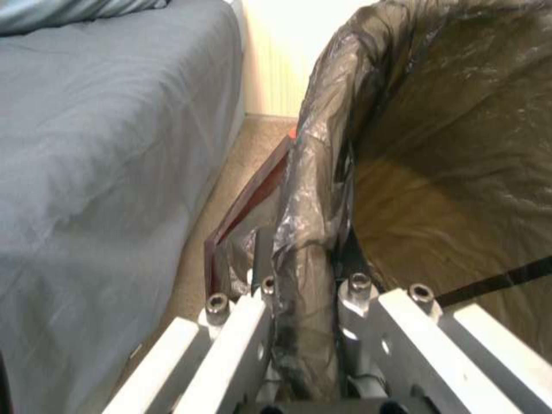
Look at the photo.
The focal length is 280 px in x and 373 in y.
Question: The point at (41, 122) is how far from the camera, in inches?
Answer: approx. 13.7 in

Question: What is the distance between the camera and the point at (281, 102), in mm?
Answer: approx. 916 mm

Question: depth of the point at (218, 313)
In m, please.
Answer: approx. 0.097 m

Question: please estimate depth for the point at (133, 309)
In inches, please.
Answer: approx. 13.4 in

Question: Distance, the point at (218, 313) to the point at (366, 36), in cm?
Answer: approx. 12.2 cm

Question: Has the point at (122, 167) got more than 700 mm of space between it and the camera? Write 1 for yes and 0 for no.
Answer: 0

